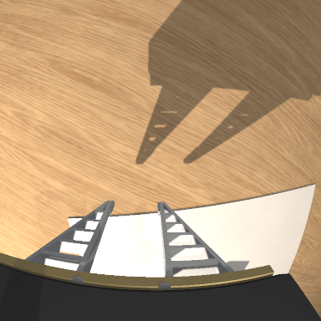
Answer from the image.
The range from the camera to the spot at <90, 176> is 18.3 centimetres.
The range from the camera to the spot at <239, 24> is 15.7 centimetres.
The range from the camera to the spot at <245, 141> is 18.8 centimetres.
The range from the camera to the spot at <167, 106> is 17.3 centimetres.
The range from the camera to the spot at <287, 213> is 21.6 centimetres.
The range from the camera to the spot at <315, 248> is 25.1 centimetres.
